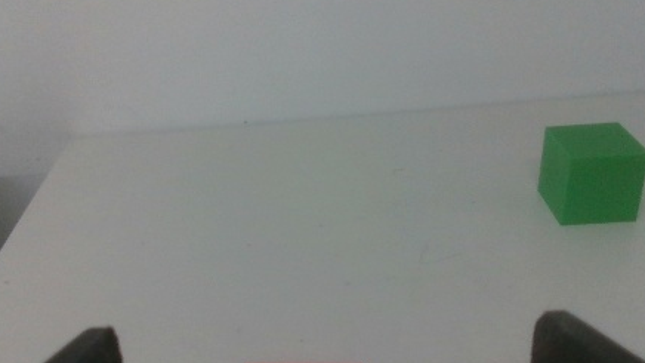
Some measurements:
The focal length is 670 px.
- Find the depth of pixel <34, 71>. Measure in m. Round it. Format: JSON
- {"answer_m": 0.62}
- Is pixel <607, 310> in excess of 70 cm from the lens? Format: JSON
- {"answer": false}
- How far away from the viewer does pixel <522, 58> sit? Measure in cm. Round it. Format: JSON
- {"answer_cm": 63}
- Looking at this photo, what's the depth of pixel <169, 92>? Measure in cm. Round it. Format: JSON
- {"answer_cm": 63}
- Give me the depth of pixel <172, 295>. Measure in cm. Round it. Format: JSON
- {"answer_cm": 42}
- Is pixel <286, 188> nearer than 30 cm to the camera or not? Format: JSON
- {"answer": false}
